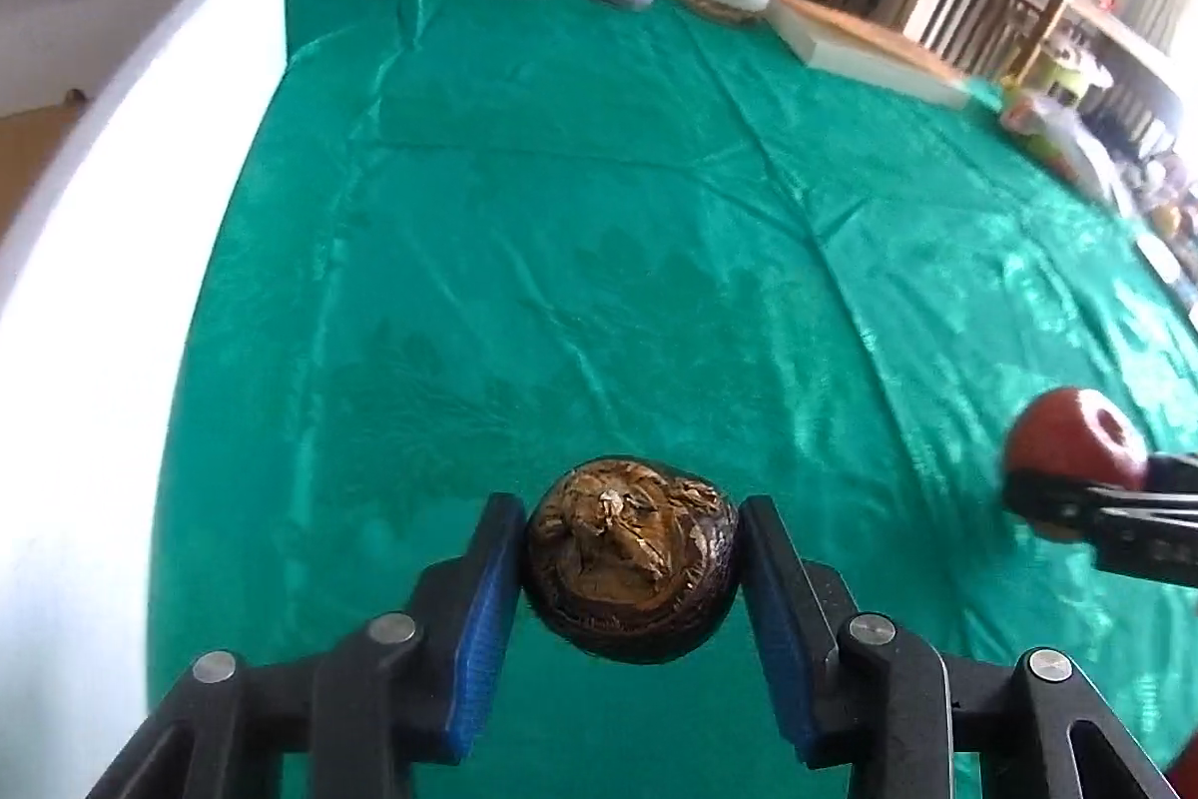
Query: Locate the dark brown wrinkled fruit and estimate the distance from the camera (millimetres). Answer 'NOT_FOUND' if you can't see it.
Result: x=631, y=554, 97 mm
